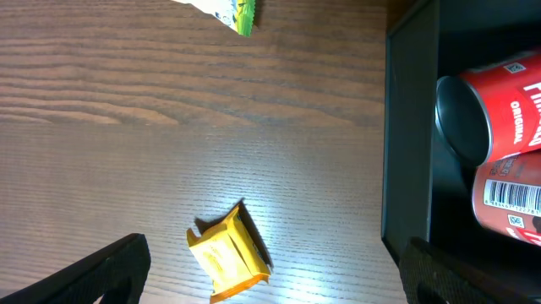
Prompt: What offset, measured in the gripper's frame, separates the fingertips from the can located at [489, 97]? Roughly is fine. Answer in a sentence.
Response: To bring the fingertips to the can located at [489, 97], the gripper must move 13 cm to the right, 3 cm up and 9 cm forward.

Prompt: what in-plane offset gets the end effector aligned with the yellow packet located at [226, 252] in the wrist cam view
Roughly is fine. Answer in a sentence.
Response: To point right at the yellow packet located at [226, 252], I need to shift 4 cm to the left and 11 cm down.

Prompt: In the direction the gripper is pointing, how far off is the yellow packet located at [226, 252]? Roughly is fine. Answer in a sentence.
Response: Ignoring sideways offset, the yellow packet located at [226, 252] is ahead of the fingertips along the gripper's pointing direction by 11 cm.

